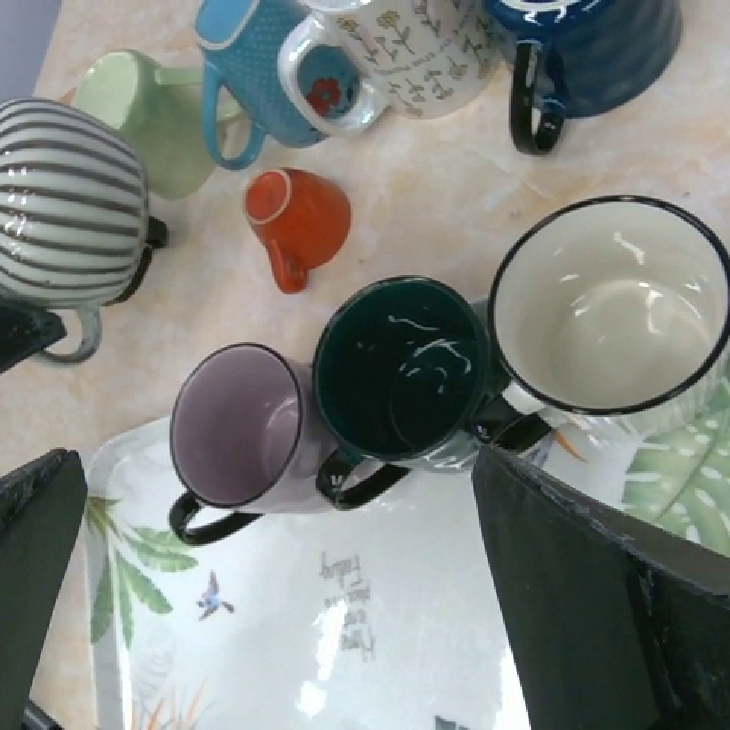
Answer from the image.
> I need the width of the orange cup. Give it in mm.
66mm.
> Could you check which is nearer to the camera, the dark blue mug @ (587, 49) or the handle @ (534, 140)?
The dark blue mug.
> depth of the orange cup
Give it in mm.
412mm.
